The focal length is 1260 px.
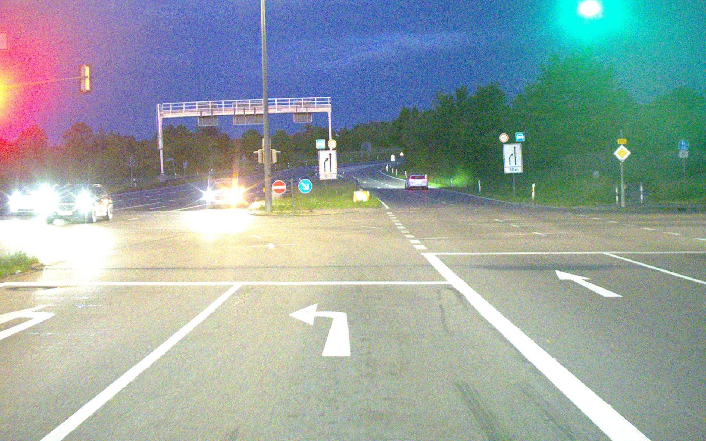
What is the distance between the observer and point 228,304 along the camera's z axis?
652 inches

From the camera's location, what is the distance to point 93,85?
188 feet

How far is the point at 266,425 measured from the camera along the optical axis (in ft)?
27.0

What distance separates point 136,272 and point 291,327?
8.84 metres

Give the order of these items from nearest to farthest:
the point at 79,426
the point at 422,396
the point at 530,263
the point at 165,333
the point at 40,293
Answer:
the point at 79,426 → the point at 422,396 → the point at 165,333 → the point at 40,293 → the point at 530,263

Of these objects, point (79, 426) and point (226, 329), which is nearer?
point (79, 426)

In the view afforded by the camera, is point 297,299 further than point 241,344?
Yes

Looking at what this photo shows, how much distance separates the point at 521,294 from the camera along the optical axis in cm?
1768

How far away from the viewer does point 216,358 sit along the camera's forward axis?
11402 mm

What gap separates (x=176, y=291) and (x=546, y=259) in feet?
29.8

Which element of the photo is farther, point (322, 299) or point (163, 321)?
point (322, 299)

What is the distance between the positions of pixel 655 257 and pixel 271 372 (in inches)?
651

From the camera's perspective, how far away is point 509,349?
11923 millimetres

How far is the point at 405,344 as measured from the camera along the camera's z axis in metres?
12.4

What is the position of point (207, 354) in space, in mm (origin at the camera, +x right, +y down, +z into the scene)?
(-1325, 1276, 11697)

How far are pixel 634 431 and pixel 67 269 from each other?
1650 cm

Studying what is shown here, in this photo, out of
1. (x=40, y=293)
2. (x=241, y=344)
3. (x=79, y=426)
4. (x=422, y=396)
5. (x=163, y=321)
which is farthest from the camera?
(x=40, y=293)

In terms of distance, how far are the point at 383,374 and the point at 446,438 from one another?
103 inches

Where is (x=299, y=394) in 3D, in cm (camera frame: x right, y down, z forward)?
(-38, 135, 956)

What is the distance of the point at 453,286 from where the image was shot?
19008 millimetres

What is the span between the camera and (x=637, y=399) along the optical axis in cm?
929

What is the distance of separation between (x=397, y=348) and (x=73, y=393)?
3.67m

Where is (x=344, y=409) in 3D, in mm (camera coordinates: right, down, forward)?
(-41, 1348, 8811)
